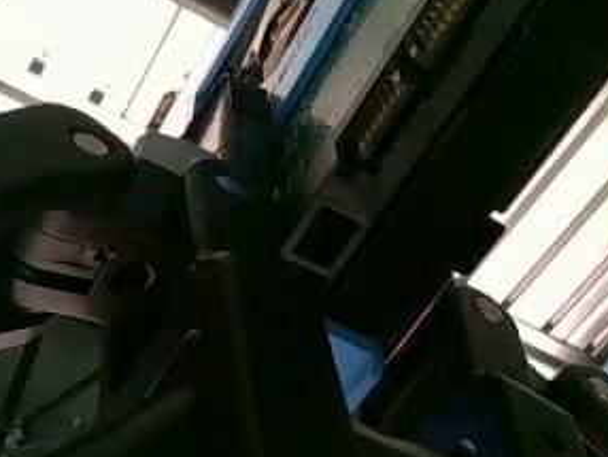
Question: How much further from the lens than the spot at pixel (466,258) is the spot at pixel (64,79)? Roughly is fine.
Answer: 40 cm

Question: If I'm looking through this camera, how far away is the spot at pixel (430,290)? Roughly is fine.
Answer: 12 cm

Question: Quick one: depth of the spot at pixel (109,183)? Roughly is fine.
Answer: 11 cm

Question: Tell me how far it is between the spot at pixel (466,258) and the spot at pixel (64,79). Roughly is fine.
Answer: 44 cm

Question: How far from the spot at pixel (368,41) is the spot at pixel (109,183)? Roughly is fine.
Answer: 4 cm

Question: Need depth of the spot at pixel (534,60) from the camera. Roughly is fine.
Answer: 11 cm

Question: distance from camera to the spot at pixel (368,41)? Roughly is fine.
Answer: 12 cm

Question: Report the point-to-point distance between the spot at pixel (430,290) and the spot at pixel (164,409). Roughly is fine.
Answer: 5 cm

